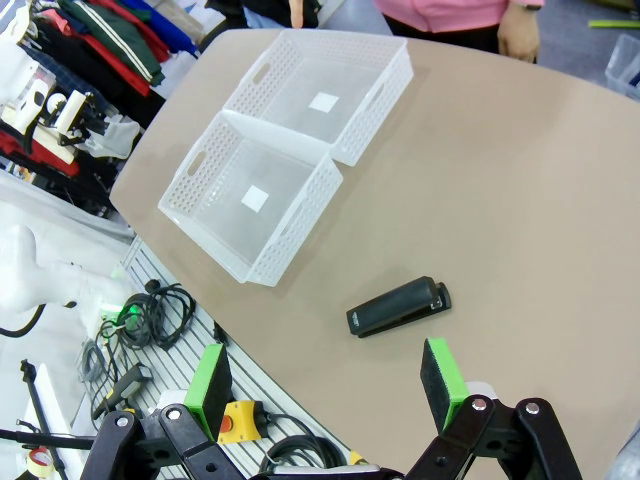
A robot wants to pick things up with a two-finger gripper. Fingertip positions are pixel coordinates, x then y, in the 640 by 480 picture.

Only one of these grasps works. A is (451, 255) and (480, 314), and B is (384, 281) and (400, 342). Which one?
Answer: B

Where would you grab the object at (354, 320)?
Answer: [[372, 294], [413, 329]]

